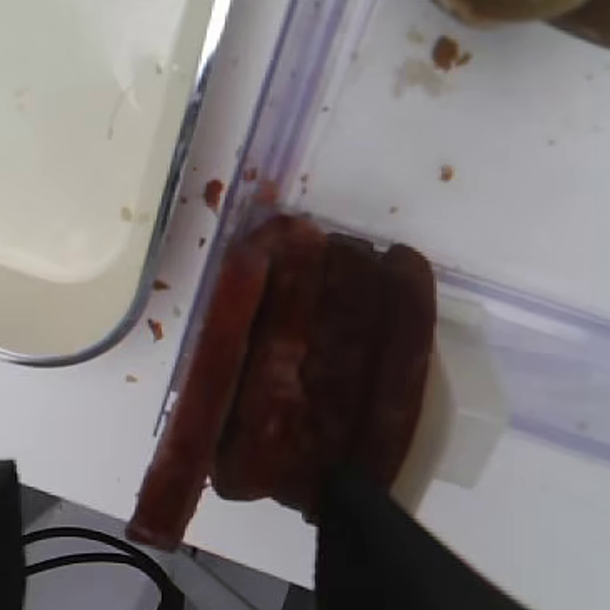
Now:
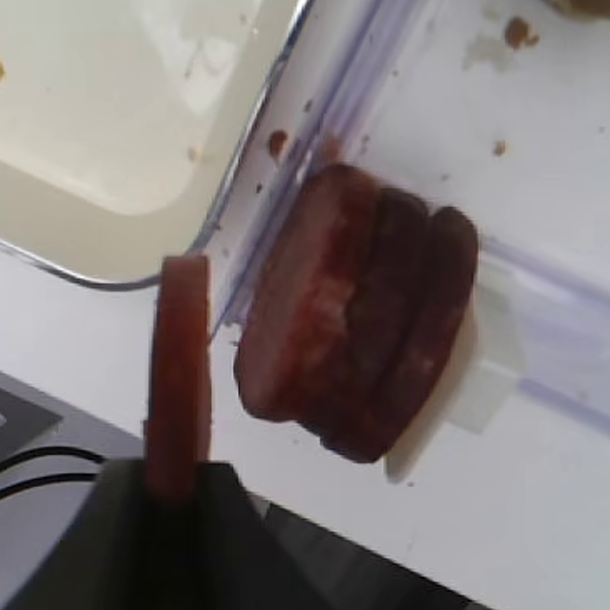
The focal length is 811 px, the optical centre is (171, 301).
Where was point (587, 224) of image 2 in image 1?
[553, 243]
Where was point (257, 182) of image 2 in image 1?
[199, 235]
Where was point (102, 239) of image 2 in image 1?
[44, 313]
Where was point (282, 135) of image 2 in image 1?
[218, 184]
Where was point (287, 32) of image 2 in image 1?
[196, 77]
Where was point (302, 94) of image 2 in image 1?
[234, 139]
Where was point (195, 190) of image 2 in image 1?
[135, 252]
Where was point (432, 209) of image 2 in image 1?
[381, 248]
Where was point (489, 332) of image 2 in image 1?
[457, 372]
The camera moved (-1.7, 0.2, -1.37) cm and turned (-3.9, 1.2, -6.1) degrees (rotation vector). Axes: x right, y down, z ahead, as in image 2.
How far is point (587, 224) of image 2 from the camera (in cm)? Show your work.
Same point in image 1: (553, 243)
Lens distortion: small
Without the rotation = (553, 243) rotated by (3.9, -1.2, 6.1) degrees = (541, 228)
Disparity in x = 541 − 587 = -46 px
Pixels from centre = 541 − 171 = 370 px
Depth = (focal length × move right − pixels from centre × move ahead) ÷ disparity = (811 × (-1.7) − 370 × (-1.37)) ÷ (-46) = (-1378.7 − (-506.9)) ÷ (-46) = -871.8 ÷ (-46) = 19.0 cm
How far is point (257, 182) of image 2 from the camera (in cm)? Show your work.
Same point in image 1: (199, 235)
Lens distortion: small
Without the rotation = (199, 235) rotated by (3.9, -1.2, 6.1) degrees = (192, 182)
Disparity in x = 192 − 257 = -65 px
Pixels from centre = 192 − 171 = 21 px
Depth = (focal length × move right − pixels from centre × move ahead) ÷ disparity = (811 × (-1.7) − 21 × (-1.37)) ÷ (-65) = (-1378.7 − (-28.77)) ÷ (-65) = -1349.93 ÷ (-65) = 20.8 cm
